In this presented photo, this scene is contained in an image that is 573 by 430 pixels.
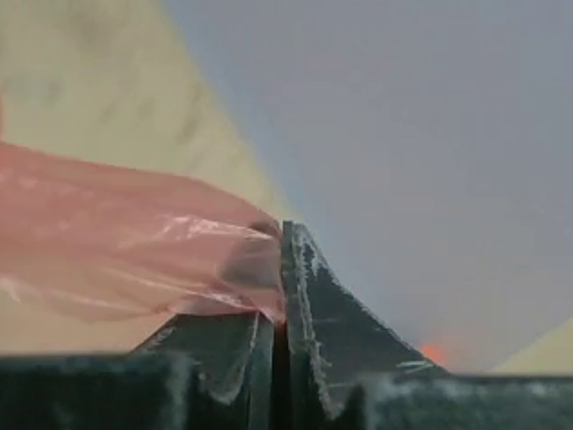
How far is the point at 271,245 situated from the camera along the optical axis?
0.13 meters

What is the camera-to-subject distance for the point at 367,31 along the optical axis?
2.612ft

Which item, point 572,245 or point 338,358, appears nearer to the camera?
point 338,358

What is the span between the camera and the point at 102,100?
641mm

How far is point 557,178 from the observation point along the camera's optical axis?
707 millimetres

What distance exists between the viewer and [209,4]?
0.89 meters

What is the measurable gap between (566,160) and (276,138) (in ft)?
1.02

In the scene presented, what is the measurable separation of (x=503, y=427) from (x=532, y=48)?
28.77 inches

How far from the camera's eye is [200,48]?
81.1 cm

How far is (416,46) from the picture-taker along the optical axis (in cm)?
76.7

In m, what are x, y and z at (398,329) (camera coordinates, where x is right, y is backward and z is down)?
(0.122, -0.794, 0.124)

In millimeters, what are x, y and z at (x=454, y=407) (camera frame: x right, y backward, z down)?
(8, -33, 9)

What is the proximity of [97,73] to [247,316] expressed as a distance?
60.3 cm

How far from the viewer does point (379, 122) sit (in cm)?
80.4

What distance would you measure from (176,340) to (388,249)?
2.448ft

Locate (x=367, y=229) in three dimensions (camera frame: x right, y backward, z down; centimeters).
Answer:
(9.3, -83.2, 1.6)

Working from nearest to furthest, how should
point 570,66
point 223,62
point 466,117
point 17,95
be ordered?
point 17,95, point 570,66, point 466,117, point 223,62

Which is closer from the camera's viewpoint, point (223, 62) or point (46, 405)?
point (46, 405)

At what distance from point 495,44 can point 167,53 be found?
0.34 meters

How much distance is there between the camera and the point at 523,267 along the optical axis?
0.74 m

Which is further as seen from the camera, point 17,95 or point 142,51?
point 142,51

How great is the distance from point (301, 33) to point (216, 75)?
121mm

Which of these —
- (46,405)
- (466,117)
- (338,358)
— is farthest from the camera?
(466,117)
